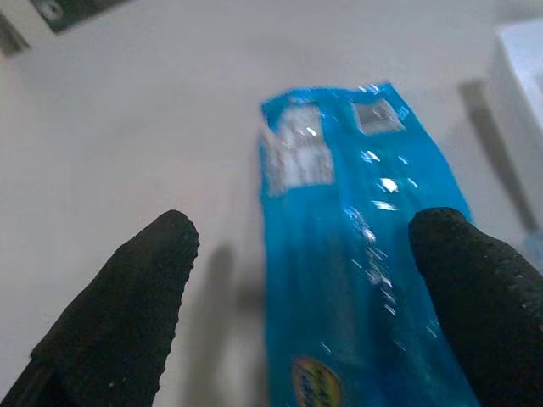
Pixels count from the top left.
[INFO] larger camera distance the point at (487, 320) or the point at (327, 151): The point at (327, 151)
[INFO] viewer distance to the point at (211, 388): 12 cm
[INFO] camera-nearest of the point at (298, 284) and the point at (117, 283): The point at (117, 283)
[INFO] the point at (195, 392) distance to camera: 12 cm
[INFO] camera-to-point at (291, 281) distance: 11 cm
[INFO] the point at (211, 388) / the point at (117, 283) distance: 7 cm
